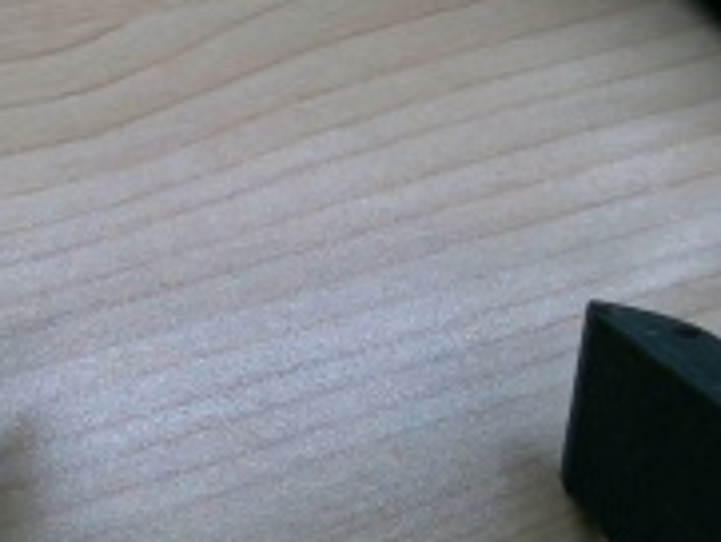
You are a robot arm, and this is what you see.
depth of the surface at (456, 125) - 141 millimeters.
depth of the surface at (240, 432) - 110 millimeters.
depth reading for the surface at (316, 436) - 111 millimeters.
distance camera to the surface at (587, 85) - 149 millimeters.
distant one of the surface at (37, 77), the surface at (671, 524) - The surface at (37, 77).
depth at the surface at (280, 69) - 141 millimeters.
